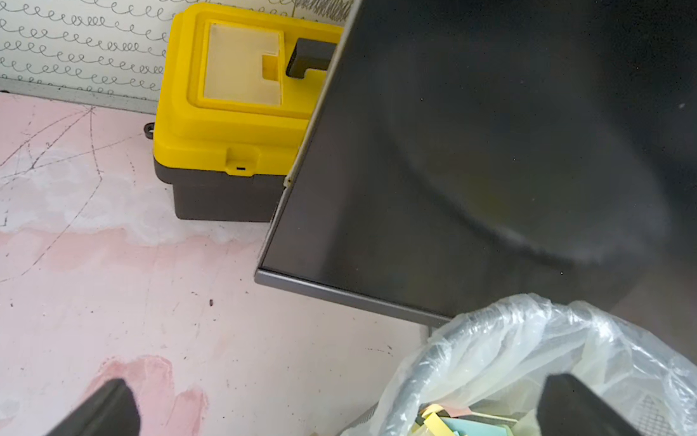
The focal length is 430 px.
Operator: So is pixel 300,18 further from the camera than 120 centimeters, would you say?
A) Yes
B) No
Robot: B
Operator: Pixel 248,386 is how far from the camera?
A) 21.9 centimeters
B) 62.4 centimeters
C) 44.0 centimeters
D) 31.0 centimeters
Robot: C
Operator: What's the 3D distance pixel 208,149 to pixel 163,127?
A) 1.0 centimeters
B) 0.5 centimeters
C) 2.0 centimeters
D) 4.1 centimeters
Robot: D
Operator: Estimate the distance between the camera and pixel 623,68.
A) 87.8 centimeters
B) 48.2 centimeters
C) 14.5 centimeters
D) 26.5 centimeters
Robot: C
